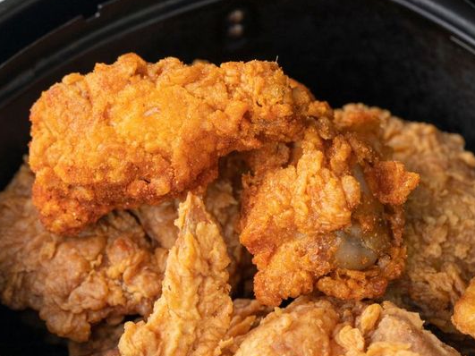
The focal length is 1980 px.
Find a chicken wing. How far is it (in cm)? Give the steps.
Position in the image: (150, 131)
Endpoints: (33, 168), (306, 89)
Size in pixels = sqrt((306 - 33)**2 + (168 - 89)**2) = 284 px
Real size ~ 8.3 cm
Distance from the camera = focal length * real size / size in pixels = 1980 * 8.3 / 284 = 57.9 cm
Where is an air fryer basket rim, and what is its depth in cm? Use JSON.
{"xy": [418, 6], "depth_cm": 64.6}
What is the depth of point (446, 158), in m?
0.636
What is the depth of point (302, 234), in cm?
57.4
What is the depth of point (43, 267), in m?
0.609
